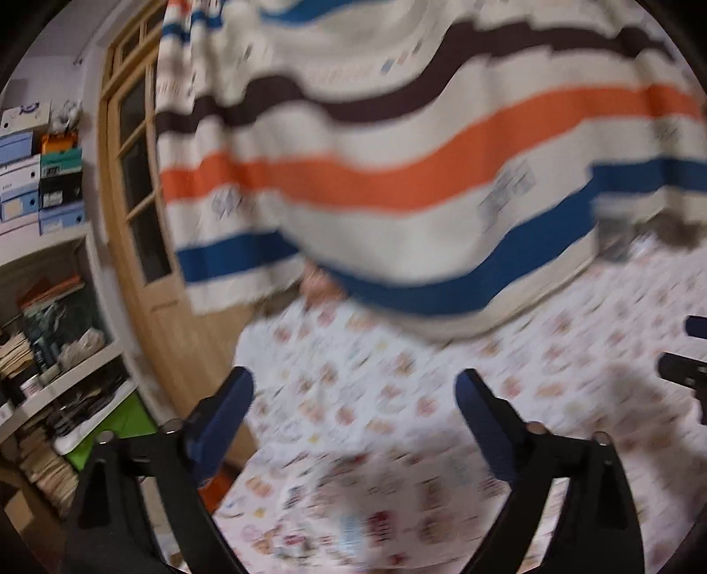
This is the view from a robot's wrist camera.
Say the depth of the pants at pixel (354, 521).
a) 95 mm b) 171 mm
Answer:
b) 171 mm
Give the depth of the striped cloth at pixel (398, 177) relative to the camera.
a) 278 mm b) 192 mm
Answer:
a) 278 mm
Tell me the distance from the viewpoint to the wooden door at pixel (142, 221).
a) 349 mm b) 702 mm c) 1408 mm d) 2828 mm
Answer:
b) 702 mm
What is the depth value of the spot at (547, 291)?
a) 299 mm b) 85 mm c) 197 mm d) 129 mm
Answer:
a) 299 mm
